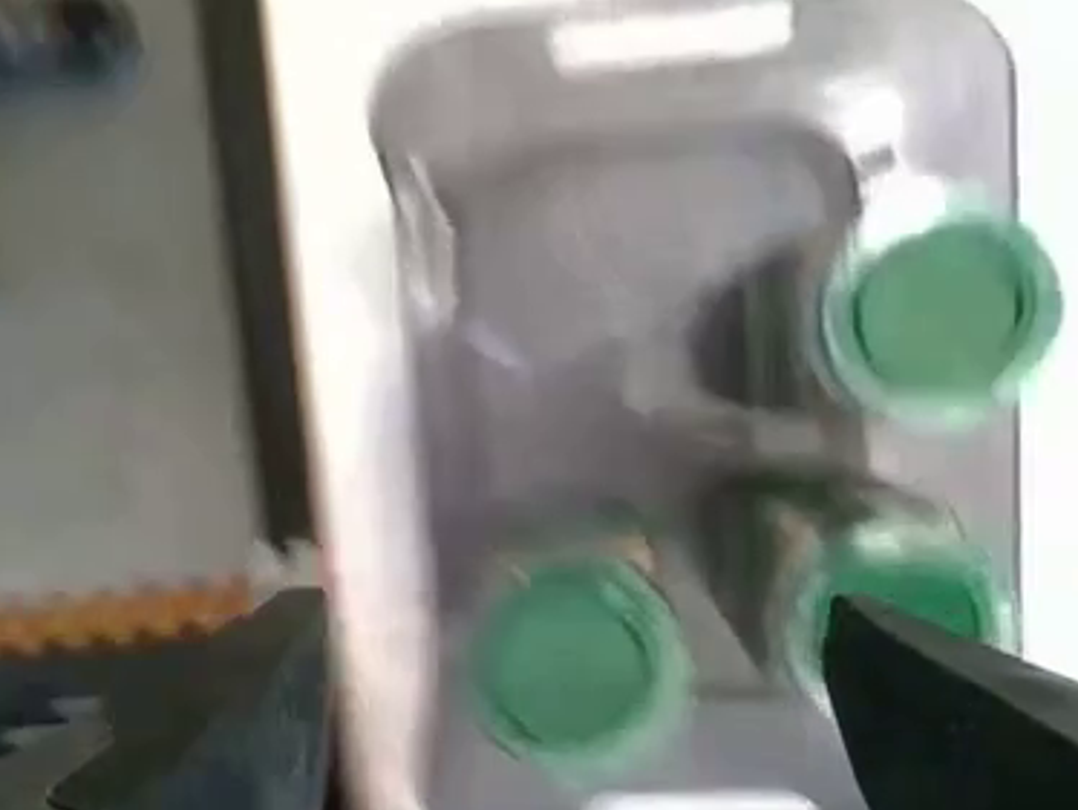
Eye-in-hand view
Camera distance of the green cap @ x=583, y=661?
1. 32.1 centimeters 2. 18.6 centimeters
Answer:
2.
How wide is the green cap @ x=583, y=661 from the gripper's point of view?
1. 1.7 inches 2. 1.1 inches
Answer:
1.
